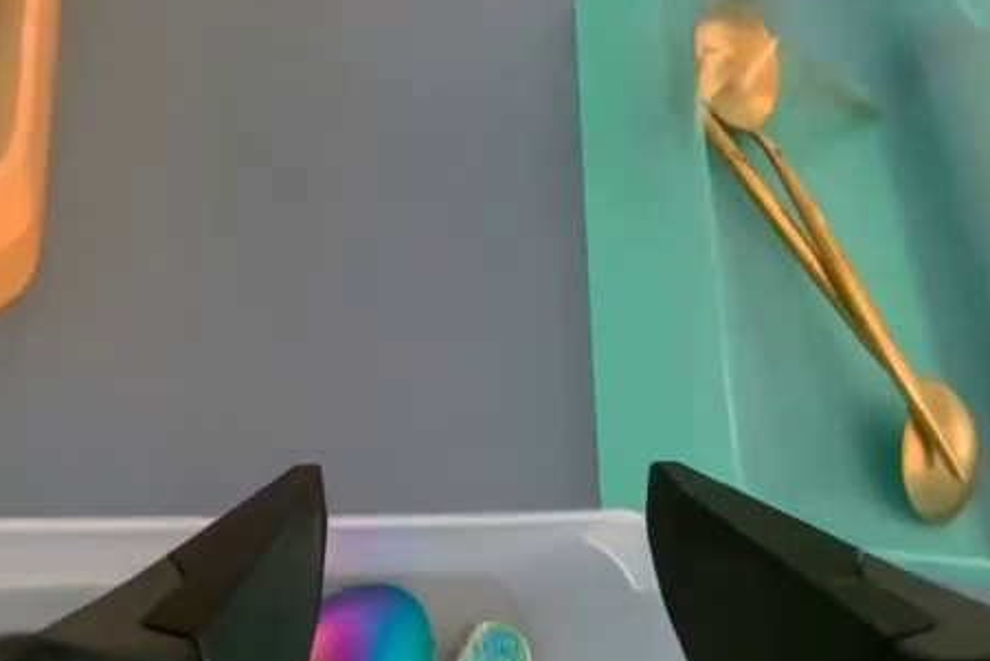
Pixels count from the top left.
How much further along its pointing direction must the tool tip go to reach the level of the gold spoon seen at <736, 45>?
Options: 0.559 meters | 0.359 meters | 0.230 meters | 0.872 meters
0.230 meters
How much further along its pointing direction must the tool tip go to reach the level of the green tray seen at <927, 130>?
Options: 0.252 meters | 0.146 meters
0.252 meters
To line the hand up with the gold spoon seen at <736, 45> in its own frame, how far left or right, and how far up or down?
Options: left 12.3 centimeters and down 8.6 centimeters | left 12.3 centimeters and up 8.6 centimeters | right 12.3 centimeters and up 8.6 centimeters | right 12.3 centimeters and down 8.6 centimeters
right 12.3 centimeters and up 8.6 centimeters
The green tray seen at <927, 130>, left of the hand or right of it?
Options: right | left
right
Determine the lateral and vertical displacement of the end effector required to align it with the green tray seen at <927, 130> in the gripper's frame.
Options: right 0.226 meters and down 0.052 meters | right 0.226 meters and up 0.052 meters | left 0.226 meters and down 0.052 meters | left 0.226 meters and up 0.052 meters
right 0.226 meters and up 0.052 meters
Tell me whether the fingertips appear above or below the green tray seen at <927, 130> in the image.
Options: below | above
below
